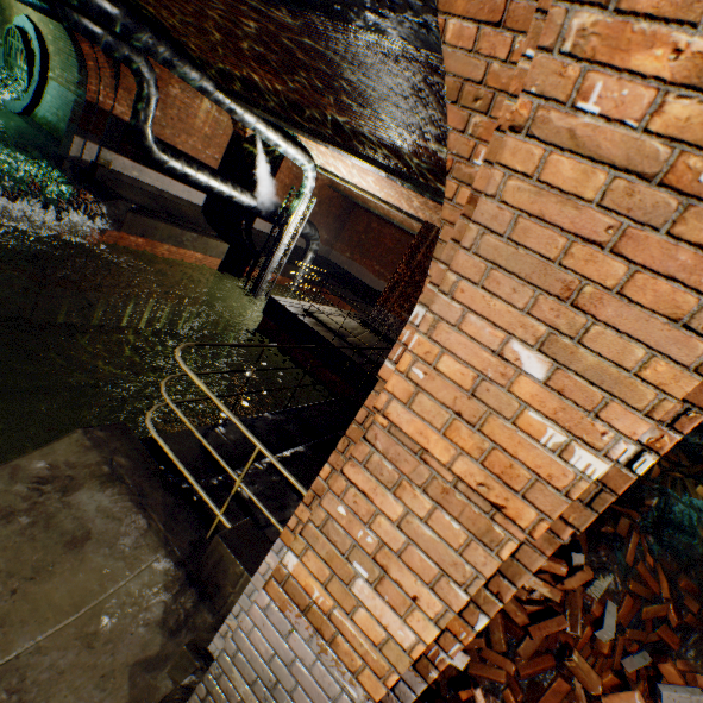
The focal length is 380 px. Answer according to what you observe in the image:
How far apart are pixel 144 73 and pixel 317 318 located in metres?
8.01

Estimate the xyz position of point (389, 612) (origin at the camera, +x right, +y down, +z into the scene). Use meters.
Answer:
(0.15, 1.03, 1.50)

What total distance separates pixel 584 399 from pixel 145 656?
302 centimetres

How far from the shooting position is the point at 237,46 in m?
7.01

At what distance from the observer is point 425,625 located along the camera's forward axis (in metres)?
1.43

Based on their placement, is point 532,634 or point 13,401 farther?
point 13,401

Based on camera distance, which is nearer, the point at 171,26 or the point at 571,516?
the point at 571,516

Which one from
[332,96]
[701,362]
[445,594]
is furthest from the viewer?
[332,96]

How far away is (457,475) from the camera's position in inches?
53.1

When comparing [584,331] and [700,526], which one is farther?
[700,526]

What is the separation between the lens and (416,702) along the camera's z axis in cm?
297

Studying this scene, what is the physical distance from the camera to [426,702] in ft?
10.1

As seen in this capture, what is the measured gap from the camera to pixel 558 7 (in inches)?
30.7

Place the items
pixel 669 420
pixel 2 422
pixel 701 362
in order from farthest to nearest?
pixel 2 422, pixel 669 420, pixel 701 362

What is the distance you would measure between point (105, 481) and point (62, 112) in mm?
16450

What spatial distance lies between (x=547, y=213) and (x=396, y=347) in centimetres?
87

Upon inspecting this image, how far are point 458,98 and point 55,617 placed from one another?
3.79 metres

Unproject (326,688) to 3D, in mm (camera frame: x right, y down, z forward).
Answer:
(-109, 1456, 1634)

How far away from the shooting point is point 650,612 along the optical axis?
3.44 meters

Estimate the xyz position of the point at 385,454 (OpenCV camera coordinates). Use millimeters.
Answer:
(136, 410, 1508)

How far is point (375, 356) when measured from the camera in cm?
1192

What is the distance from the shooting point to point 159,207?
14267 mm

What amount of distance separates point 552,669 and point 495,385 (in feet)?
10.5
